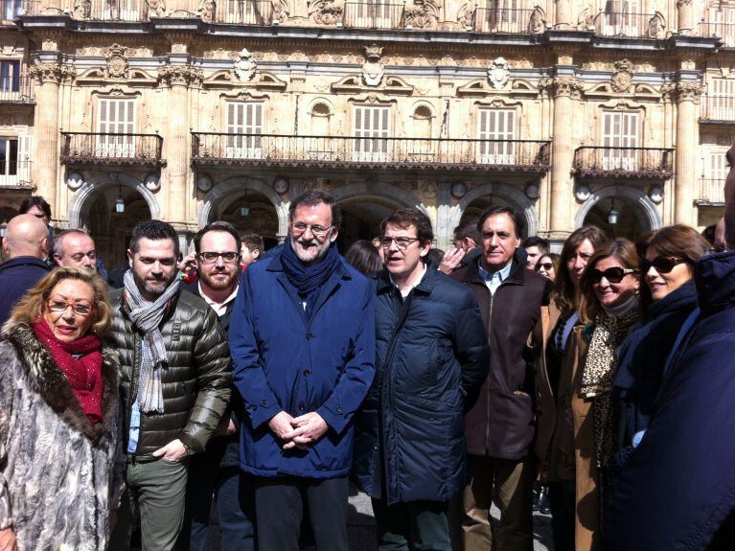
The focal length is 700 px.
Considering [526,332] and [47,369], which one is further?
[526,332]

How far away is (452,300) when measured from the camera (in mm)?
3863

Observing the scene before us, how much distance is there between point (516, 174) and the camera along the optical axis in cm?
2265

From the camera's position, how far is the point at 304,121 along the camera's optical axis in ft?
74.9

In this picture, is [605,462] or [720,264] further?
[605,462]

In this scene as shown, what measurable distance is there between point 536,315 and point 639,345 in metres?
1.46

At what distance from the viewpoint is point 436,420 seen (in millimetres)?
3730

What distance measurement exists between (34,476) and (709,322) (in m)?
2.69

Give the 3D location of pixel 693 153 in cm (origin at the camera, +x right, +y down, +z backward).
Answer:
(1072, -400, -2315)

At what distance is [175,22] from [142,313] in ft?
67.2

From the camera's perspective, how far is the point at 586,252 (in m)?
4.67

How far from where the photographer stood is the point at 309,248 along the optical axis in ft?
12.0

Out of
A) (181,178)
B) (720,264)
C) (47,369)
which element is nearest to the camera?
(720,264)

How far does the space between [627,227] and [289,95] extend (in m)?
13.7

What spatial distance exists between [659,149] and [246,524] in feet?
72.9

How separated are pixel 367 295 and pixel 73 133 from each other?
21.3 m

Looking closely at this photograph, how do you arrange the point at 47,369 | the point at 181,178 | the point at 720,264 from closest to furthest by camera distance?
1. the point at 720,264
2. the point at 47,369
3. the point at 181,178

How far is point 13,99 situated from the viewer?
77.3 ft

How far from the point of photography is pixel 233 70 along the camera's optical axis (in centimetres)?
2260

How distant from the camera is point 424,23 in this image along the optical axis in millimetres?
23077

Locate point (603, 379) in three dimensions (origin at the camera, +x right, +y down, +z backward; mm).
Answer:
(1246, 552, -3718)

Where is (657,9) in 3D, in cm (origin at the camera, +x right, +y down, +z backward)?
(981, -900, -2377)

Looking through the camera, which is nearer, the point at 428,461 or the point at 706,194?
the point at 428,461
